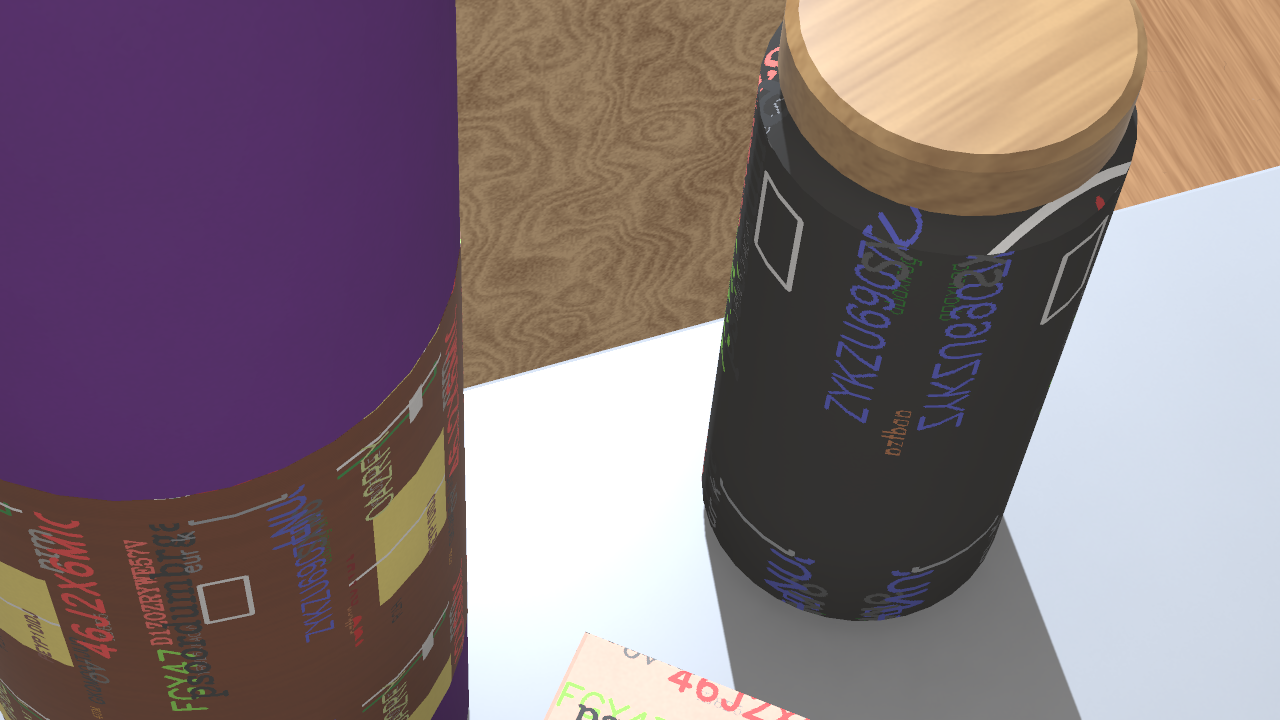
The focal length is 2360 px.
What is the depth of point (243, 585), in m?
0.340
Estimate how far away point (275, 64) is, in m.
0.256
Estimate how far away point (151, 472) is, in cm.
30.9
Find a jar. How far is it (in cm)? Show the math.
Location: (908, 283)
Edge pixels: (731, 272), (1072, 322)
Size in the image = √((1072 - 731)² + (322 - 272)²) = 345 px
Physical size ≈ 6.1 cm
Depth = focal length × physical size / size in the image = 2360 × 6.1 / 345 = 41.7 cm
